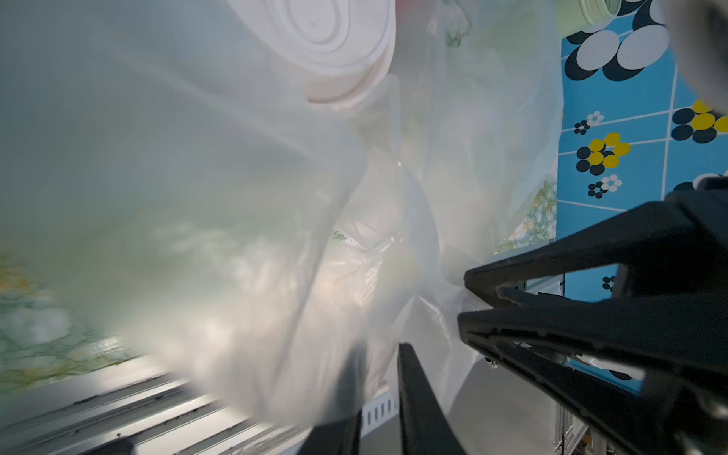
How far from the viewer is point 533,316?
88 mm

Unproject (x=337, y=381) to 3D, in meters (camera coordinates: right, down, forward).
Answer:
(-0.011, 0.046, 0.075)

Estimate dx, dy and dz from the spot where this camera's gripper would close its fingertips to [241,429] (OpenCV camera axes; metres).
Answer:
(-0.133, 0.149, 0.156)

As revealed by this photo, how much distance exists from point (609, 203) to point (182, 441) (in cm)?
82.0

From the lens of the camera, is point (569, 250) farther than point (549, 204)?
No

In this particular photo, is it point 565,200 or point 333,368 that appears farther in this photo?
point 565,200

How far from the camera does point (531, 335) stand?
0.09 m

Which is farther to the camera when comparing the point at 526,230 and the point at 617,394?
the point at 526,230

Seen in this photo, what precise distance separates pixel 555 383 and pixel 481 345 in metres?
0.03

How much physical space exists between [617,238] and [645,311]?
37mm

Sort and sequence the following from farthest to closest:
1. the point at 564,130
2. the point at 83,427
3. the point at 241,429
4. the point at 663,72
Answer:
the point at 564,130, the point at 663,72, the point at 241,429, the point at 83,427

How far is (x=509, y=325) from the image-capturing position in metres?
0.09

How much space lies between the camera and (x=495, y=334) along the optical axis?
0.328ft

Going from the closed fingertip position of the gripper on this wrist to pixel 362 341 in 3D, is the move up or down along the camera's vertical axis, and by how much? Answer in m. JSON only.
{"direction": "down", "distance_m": 0.051}

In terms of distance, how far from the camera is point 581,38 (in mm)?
601

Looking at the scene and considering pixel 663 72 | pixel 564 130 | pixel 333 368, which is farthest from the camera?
pixel 564 130

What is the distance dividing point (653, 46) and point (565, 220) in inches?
14.45

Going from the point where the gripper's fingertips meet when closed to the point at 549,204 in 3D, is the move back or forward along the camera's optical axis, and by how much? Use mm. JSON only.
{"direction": "forward", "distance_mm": 530}

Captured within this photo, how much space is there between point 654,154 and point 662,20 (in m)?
0.23

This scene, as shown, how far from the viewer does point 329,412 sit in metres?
0.06

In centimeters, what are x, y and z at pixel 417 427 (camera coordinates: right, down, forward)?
(1.0, 4.8, 6.1)

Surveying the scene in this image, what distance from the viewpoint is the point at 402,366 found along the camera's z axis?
0.266 ft

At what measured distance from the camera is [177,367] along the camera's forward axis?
218 mm

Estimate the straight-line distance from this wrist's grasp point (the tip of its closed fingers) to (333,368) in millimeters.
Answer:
280

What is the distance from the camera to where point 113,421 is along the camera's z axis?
7.88 inches

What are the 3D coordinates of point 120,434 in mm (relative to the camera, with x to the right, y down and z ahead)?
(-202, 163, 202)

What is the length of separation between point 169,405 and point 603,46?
921mm
